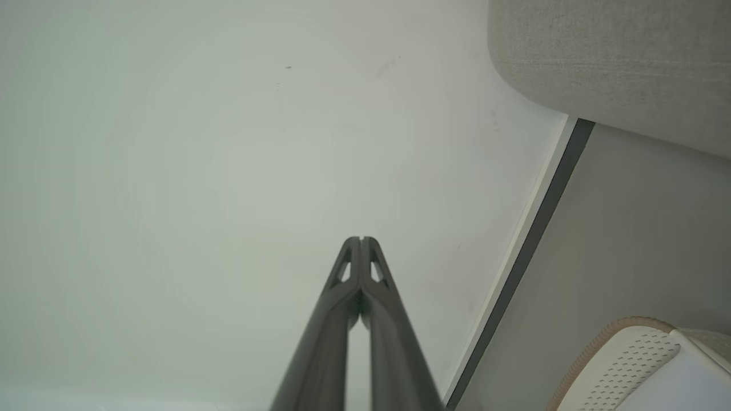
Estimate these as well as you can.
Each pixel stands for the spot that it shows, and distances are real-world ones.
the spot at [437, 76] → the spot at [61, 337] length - 112.7 centimetres.
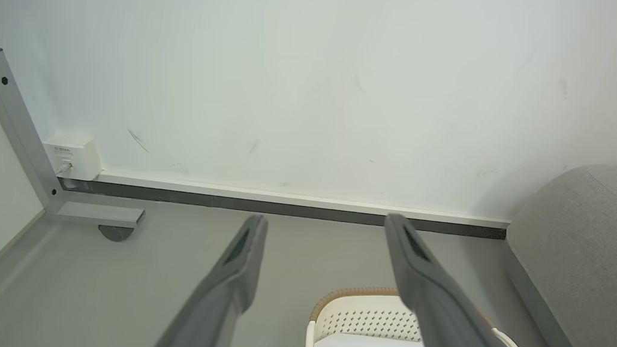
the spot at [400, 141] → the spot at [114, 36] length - 61.0 centimetres.
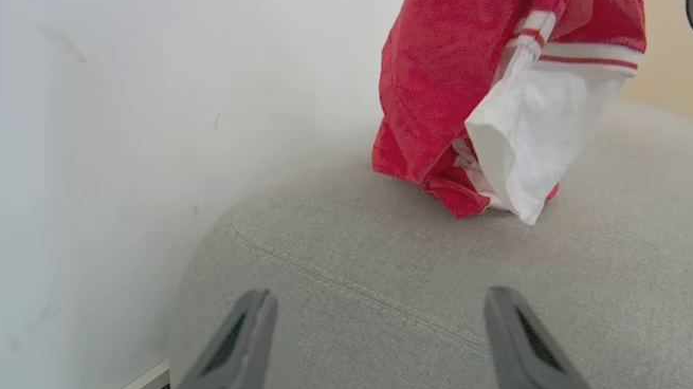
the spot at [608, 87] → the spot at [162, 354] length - 53.8 centimetres.
